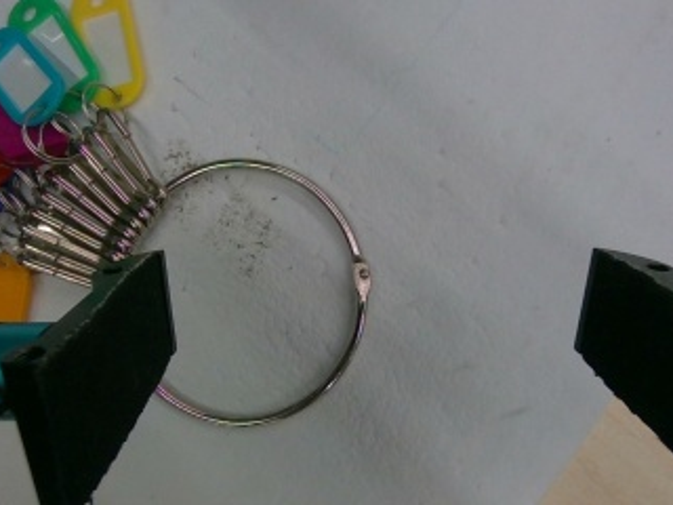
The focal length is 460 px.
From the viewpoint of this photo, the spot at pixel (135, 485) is 15.1 cm away.
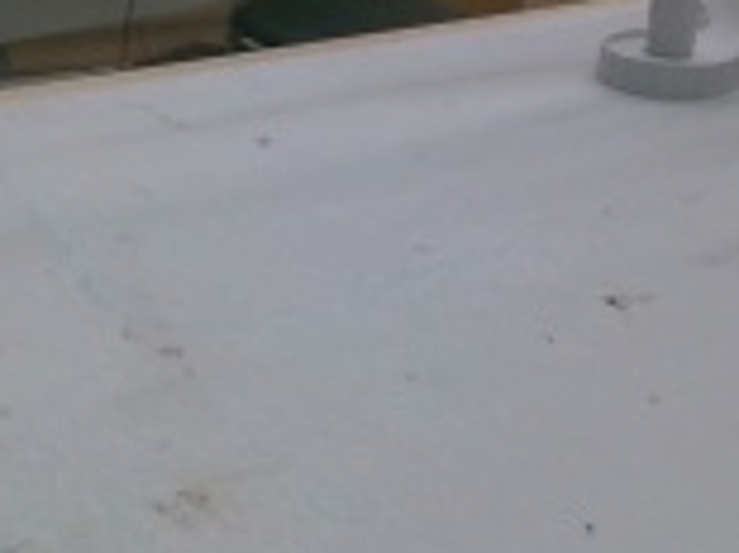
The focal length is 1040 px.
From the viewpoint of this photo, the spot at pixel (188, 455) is 22.1 cm away.
